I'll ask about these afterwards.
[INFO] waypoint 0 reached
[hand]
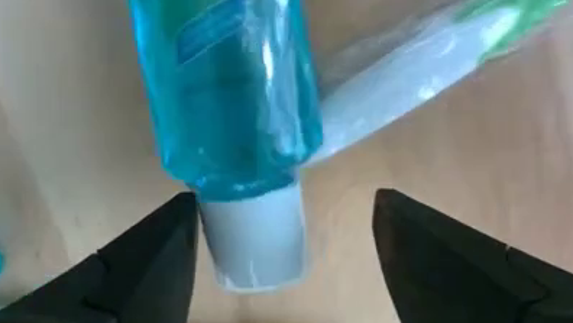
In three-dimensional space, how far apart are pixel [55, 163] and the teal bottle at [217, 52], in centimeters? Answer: ~6.4 cm
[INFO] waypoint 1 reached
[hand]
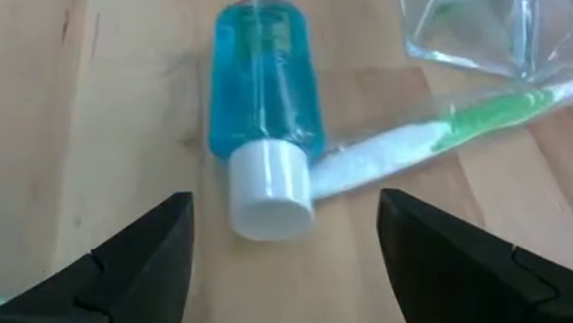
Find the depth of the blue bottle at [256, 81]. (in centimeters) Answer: ~14.6 cm
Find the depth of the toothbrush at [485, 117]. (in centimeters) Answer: ~17.8 cm
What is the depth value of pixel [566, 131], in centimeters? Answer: ~18.3 cm
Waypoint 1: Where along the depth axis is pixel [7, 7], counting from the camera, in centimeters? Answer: ~18.4 cm
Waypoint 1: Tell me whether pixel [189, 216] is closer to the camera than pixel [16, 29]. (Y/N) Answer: Y
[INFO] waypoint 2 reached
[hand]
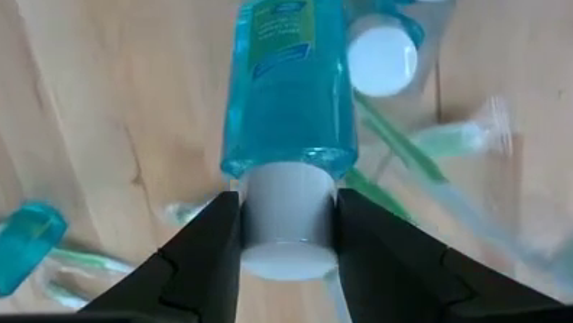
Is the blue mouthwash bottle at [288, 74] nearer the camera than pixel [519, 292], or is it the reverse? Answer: Pixel [519, 292]
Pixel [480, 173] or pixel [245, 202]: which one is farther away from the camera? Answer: Pixel [480, 173]
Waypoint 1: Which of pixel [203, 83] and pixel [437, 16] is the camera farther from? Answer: Pixel [437, 16]
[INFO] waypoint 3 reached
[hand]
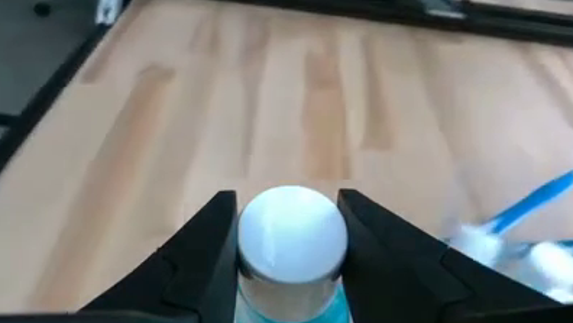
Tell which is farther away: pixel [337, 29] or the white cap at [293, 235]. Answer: Pixel [337, 29]
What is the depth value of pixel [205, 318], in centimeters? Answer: ~6.1 cm
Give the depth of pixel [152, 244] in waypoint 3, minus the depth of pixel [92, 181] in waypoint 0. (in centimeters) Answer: 19.6 cm
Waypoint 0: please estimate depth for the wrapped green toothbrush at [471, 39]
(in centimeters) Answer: ~10.5 cm
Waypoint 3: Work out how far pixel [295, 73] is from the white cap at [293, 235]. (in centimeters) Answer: ~43.5 cm
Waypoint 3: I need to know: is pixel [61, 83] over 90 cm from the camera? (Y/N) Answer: N
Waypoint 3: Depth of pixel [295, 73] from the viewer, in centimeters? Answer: ~51.6 cm
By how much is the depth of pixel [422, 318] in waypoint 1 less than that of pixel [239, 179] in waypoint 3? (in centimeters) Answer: 28.1 cm
